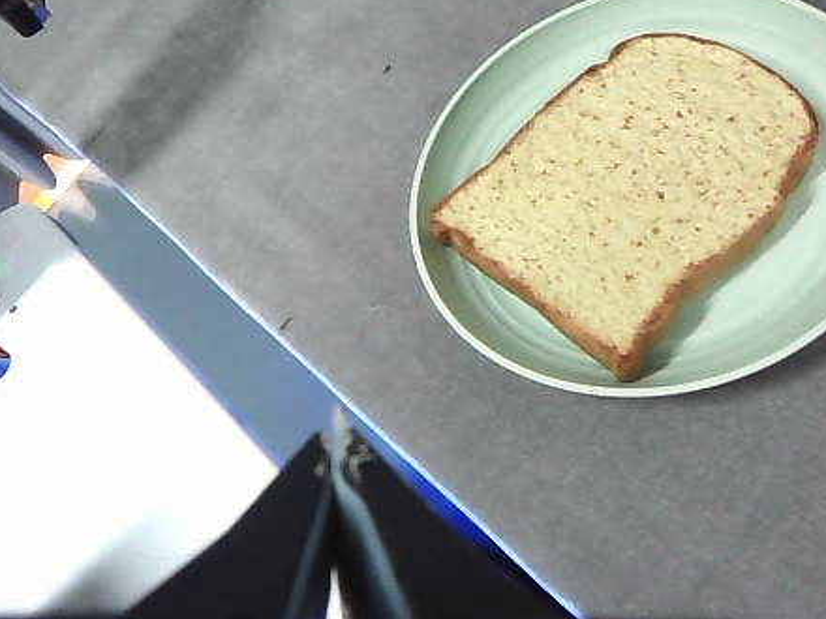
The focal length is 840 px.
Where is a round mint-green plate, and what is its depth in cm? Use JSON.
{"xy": [821, 256], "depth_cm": 32.7}
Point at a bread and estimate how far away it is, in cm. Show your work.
Position in the image: (663, 162)
Endpoints: (527, 301), (746, 56)
Size in the image = √((746 − 527)² + (301 − 56)²) = 329 px
Actual size ≈ 14.1 cm
Distance = focal length × actual size / size in the image = 840 × 14.1 / 329 = 36.0 cm
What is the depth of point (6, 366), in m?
0.494
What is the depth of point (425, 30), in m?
0.474
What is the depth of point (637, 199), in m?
0.353
